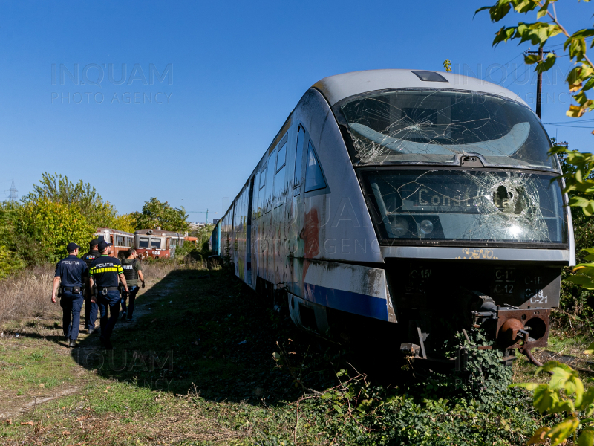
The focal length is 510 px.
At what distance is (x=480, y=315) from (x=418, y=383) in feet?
3.90

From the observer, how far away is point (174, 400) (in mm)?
5411

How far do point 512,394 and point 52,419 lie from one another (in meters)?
4.28

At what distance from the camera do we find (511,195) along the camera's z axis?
4487 millimetres

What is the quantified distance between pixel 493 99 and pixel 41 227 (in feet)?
55.8

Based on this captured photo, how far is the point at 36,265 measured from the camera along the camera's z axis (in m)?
17.6

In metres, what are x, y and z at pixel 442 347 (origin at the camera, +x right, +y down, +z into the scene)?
(1.34, 1.14, 4.61)

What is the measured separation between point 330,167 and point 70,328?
19.1ft

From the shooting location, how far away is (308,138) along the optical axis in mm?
5784

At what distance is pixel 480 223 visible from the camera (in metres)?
4.37

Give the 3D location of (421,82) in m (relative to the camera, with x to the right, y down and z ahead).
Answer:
(1.33, -1.51, 5.41)

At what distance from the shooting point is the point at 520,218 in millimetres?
4431

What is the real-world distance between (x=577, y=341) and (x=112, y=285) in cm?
744

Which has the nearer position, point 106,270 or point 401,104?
point 401,104

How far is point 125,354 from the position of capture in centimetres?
794

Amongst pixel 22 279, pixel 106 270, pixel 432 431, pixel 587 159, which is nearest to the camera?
pixel 587 159

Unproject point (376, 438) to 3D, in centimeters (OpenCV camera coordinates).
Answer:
(63, 172, 403)

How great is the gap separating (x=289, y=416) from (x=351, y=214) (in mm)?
1935

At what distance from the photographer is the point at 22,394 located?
5944 millimetres

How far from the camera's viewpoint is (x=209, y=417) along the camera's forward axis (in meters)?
4.81

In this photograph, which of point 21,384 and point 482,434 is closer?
point 482,434

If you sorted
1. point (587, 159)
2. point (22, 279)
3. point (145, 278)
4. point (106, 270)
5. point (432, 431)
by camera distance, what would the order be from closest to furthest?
point (587, 159) → point (432, 431) → point (106, 270) → point (22, 279) → point (145, 278)

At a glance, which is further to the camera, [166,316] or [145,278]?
[145,278]
